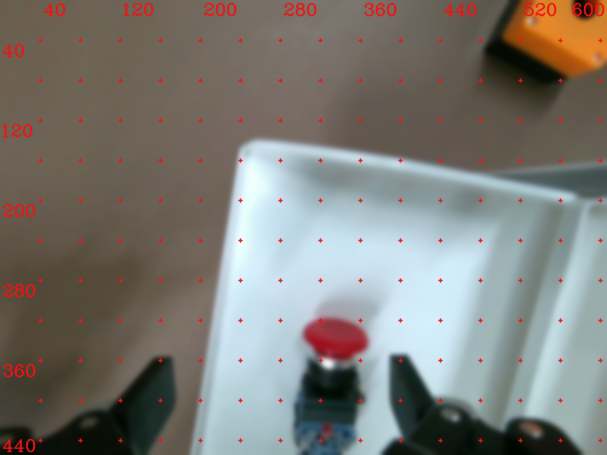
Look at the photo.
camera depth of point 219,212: 373 mm
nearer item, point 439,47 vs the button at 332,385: the button at 332,385
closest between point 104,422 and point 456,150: point 104,422
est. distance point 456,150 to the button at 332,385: 275 mm
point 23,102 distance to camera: 349 mm
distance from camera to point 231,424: 238 mm
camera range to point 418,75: 359 mm
